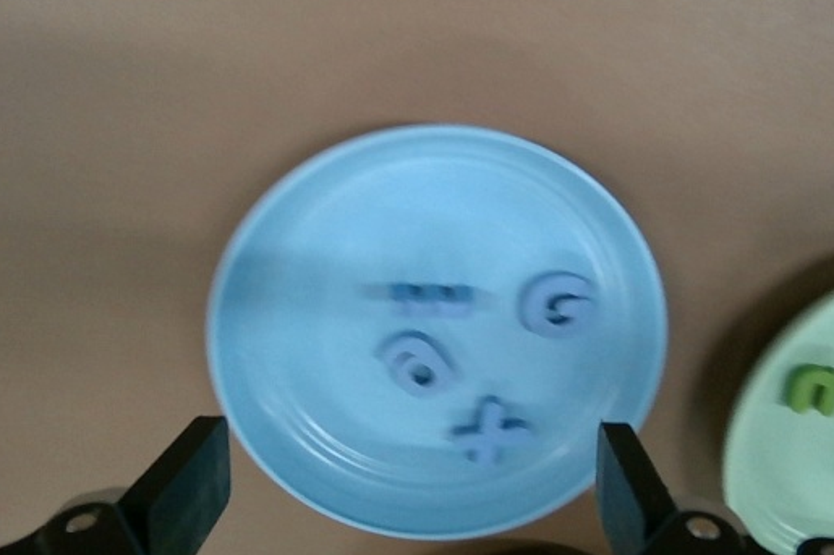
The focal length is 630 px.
For the jaws to reach the blue plate at x=436, y=309, they need to travel 0.2 centimeters right, 0.8 centimeters up and 12.5 centimeters forward.
